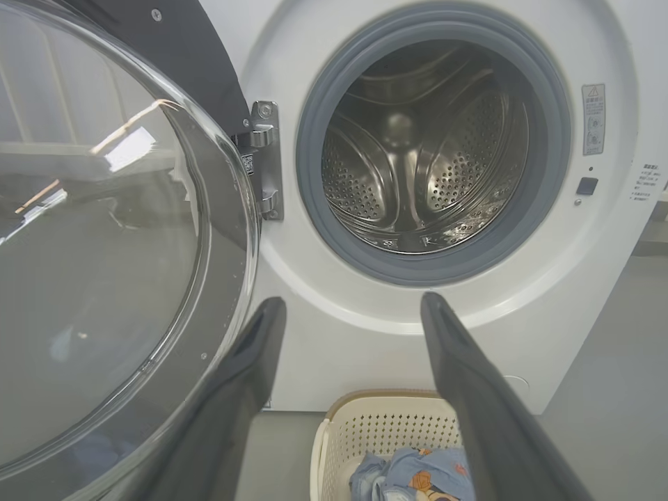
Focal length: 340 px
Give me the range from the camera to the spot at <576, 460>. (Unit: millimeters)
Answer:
Approximately 543 millimeters.
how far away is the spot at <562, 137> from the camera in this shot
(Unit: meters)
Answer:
Approximately 0.367 meters.
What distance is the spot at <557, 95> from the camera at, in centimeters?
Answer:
Approximately 34.5 centimeters.
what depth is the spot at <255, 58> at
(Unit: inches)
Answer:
Approximately 13.3 inches.
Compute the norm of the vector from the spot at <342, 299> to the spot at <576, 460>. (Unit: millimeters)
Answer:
Approximately 491 millimeters.
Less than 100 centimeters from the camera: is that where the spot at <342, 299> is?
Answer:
Yes.
